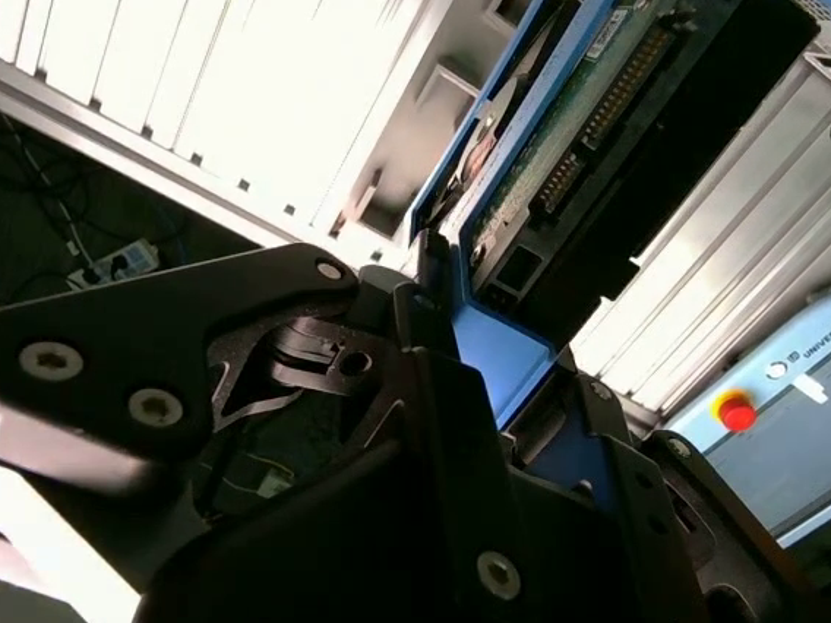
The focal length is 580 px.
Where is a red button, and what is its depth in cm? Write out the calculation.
Pixel: (735, 413)
Edges: (725, 401), (751, 426)
Apparent size = sqrt((751 - 725)^2 + (426 - 401)^2) = 36 px
Real size: about 3.1 cm
Depth = focal length * real size / apparent size = 580 * 3.1 / 36 = 49.9 cm
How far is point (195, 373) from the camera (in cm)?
7.6
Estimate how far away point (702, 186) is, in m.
0.463
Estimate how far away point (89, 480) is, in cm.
6.5
